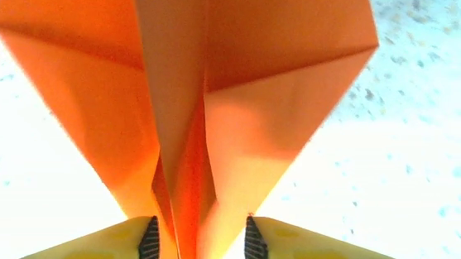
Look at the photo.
fingertips → the paper plane at (262,33): 5.9 cm
